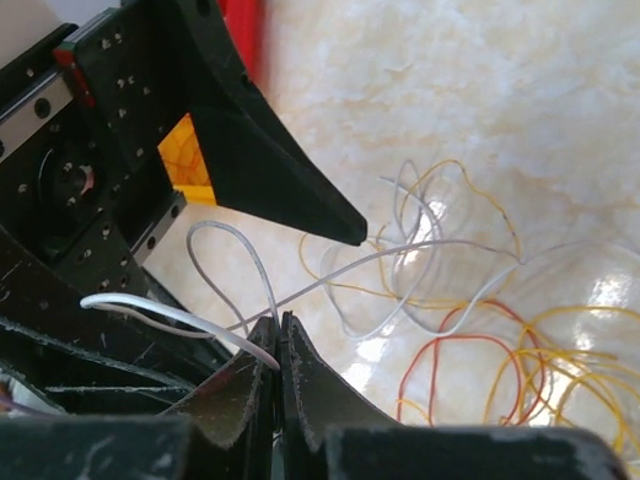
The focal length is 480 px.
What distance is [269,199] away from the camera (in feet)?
0.700

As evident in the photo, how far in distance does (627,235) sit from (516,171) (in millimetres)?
79

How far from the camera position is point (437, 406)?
13.76 inches

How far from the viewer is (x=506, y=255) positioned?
1.094 feet

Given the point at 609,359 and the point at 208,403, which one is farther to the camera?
the point at 609,359

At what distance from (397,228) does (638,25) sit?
19.7 cm

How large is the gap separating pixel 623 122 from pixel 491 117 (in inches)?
3.19

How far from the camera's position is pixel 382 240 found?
15.60 inches

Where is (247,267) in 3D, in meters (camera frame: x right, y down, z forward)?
(-0.075, 0.028, 0.493)

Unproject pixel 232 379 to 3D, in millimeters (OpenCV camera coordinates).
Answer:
(-17, 27, 91)

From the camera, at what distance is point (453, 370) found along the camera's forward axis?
345 millimetres

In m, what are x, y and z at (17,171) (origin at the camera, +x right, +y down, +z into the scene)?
(-0.093, -0.021, 0.143)

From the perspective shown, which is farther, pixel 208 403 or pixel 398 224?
pixel 398 224

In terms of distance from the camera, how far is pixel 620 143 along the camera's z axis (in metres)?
0.300

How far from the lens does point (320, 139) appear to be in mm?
452

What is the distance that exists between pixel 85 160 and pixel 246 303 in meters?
0.335

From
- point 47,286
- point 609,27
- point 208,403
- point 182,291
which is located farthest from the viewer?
point 182,291

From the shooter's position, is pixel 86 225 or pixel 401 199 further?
pixel 401 199

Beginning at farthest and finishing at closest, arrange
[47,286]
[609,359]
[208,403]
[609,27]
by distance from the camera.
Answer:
[609,27] > [609,359] > [47,286] > [208,403]

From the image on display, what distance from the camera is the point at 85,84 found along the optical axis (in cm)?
14.8

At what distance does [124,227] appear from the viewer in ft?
0.651

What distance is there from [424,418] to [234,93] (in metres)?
0.275

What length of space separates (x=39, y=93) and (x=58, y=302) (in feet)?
0.209
